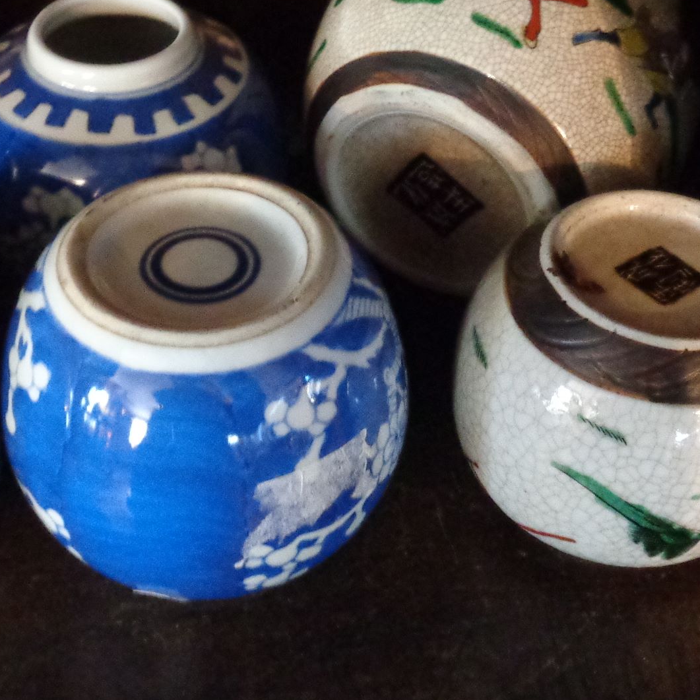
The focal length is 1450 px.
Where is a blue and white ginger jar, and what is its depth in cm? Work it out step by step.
Position in the image: (205, 384)
Opposite edges: (200, 595), (205, 174)
Apparent size = √((205 − 200)² + (595 − 174)²) = 421 px
Real size ≈ 12.8 cm
Distance from the camera = focal length × real size / apparent size = 1450 × 12.8 / 421 = 44.1 cm
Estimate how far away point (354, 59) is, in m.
0.53
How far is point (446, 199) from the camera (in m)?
0.54
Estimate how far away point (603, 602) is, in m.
0.49
